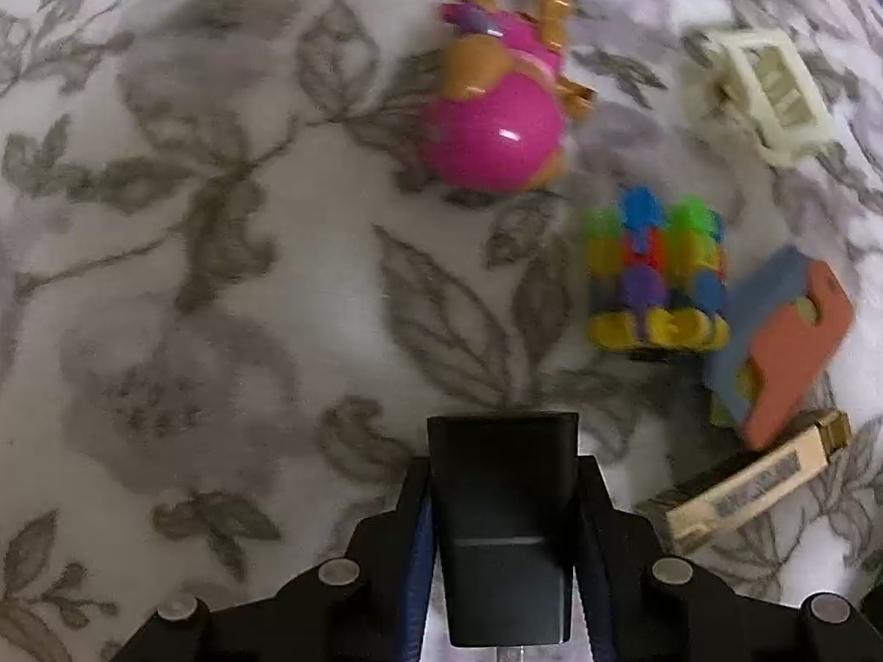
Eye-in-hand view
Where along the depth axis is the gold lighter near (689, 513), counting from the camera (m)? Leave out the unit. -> 0.133
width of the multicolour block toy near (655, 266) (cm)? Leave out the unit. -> 3.7
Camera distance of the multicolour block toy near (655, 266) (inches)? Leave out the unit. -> 5.0
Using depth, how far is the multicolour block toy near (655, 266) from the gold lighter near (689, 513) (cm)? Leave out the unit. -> 6.7
